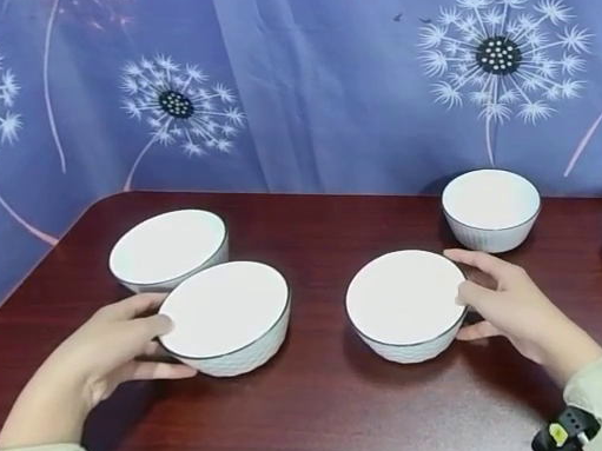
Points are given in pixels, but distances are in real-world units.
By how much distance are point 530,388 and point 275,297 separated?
24.8cm

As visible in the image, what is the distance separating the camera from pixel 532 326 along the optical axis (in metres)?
0.429

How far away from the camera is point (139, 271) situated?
2.053 feet

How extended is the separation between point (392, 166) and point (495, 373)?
29.4cm

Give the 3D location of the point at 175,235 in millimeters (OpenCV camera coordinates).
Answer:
(-124, 8, 650)

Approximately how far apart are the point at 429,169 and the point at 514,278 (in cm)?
23.8

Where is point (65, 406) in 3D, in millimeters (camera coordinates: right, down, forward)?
(-149, 131, 463)

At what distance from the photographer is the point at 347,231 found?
72.1 cm

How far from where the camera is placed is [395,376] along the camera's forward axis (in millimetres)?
539

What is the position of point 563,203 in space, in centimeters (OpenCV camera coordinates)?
(32.3, -2.3, 65.8)

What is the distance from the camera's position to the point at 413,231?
27.12 inches

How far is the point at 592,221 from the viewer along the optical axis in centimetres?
61.4

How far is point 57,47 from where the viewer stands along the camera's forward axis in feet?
2.191

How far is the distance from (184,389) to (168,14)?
399 mm

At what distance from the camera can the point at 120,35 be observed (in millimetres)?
641

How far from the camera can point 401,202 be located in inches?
29.22

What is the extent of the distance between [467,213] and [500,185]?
5.0cm
